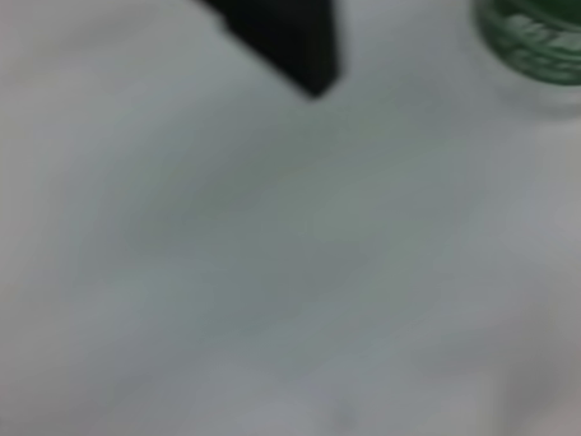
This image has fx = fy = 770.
Check which of the spot at pixel [440, 143] and the bottle at [563, 1] is farther from the camera.
the spot at pixel [440, 143]
Check which of the spot at pixel [488, 131] and the spot at pixel [12, 21] is farther from the camera.
the spot at pixel [12, 21]
What's the distance to the spot at pixel [367, 213] from the camera position? Roughly is fine.
about 10 inches
How far away does the spot at pixel [148, 207] sit from the point where this was shot? Roughly is fine.
about 11 inches
How long would a straight line from the spot at pixel [153, 181] to the bottle at [563, 1] be? Roughly is fine.
about 6 inches
Depth to the spot at pixel [73, 162], please. Roughly is fine.
about 11 inches
What is the distance between the camera and the spot at pixel [153, 181]? Roughly is fine.
about 11 inches
